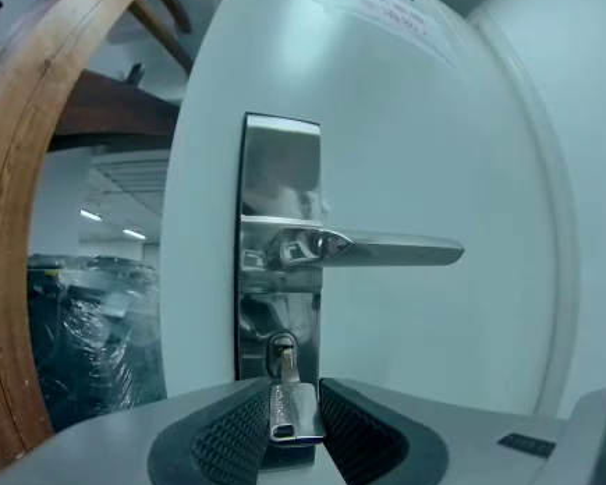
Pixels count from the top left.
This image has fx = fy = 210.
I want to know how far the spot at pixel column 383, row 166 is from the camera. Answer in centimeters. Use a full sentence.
In this image, the depth of the spot at pixel column 383, row 166 is roughly 20.7 centimeters.
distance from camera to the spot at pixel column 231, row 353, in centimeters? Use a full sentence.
Looking through the camera, the spot at pixel column 231, row 353 is about 13.7 centimeters away.
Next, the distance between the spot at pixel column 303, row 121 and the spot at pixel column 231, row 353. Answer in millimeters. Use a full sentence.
A string stretched from the spot at pixel column 303, row 121 to the spot at pixel column 231, row 353 would measure 206 millimeters.
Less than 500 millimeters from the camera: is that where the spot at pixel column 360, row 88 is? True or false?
True
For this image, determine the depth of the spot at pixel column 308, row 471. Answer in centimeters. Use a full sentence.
In this image, the depth of the spot at pixel column 308, row 471 is roughly 13.6 centimeters.
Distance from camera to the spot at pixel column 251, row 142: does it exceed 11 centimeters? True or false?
True
